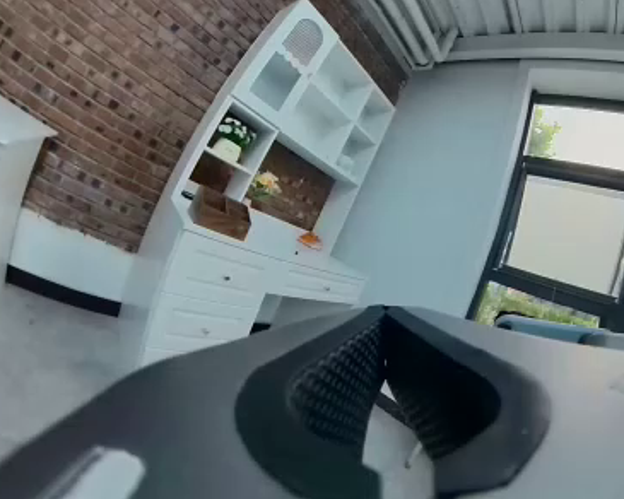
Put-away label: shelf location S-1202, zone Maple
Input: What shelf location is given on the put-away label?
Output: S-1202
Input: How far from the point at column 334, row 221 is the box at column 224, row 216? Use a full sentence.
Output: A string stretched from the box at column 224, row 216 to the point at column 334, row 221 would measure 98 cm.
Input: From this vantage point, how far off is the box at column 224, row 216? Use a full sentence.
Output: The camera is separated from the box at column 224, row 216 by 92 cm.
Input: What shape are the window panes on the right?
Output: Rectangular
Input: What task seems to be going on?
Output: A gripper is being pointed toward a white desk with shelves, but the exact task isn't clear from this photo.
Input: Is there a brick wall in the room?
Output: Yes, there is a brick wall behind the white furniture.
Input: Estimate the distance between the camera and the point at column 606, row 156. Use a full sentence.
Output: The distance from the camera to the point at column 606, row 156 is 96 cm.
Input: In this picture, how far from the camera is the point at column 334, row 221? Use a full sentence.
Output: The distance between the lens and the point at column 334, row 221 is 178 cm.
